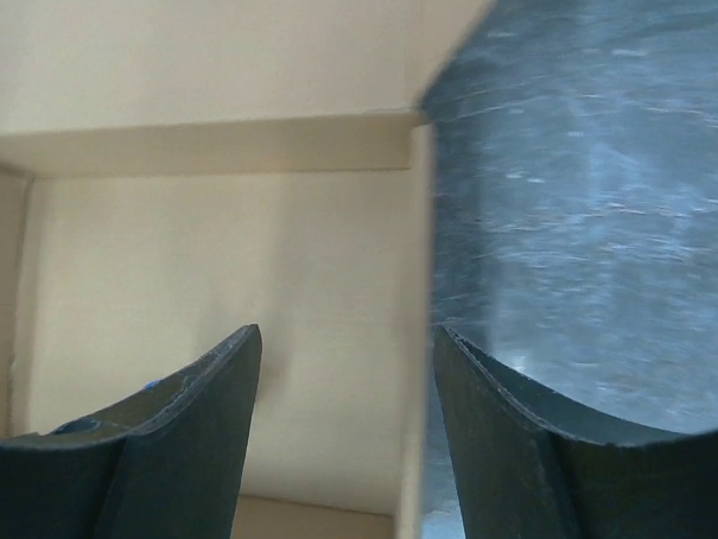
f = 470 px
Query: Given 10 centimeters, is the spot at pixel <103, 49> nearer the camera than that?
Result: no
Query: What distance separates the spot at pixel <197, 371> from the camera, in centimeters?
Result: 10.3 centimeters
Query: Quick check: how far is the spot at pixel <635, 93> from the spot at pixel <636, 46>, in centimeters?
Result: 2.3 centimeters
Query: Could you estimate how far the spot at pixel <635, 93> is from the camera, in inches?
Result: 8.7 inches
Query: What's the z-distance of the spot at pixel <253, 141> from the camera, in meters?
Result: 0.220 meters
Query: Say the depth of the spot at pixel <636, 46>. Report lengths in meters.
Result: 0.223 meters
